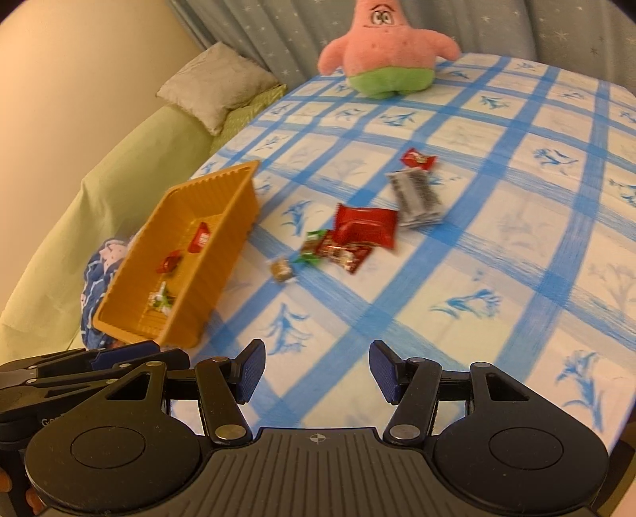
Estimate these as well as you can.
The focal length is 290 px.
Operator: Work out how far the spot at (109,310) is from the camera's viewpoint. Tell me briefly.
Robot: Roughly 35.6 cm.
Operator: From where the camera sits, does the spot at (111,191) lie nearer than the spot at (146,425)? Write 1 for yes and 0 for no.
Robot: 0
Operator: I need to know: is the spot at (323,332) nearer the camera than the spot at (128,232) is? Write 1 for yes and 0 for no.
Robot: 1
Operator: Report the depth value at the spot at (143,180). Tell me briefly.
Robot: Around 115.9 cm.
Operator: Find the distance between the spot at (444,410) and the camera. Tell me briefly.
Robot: 17.3 cm, roughly.
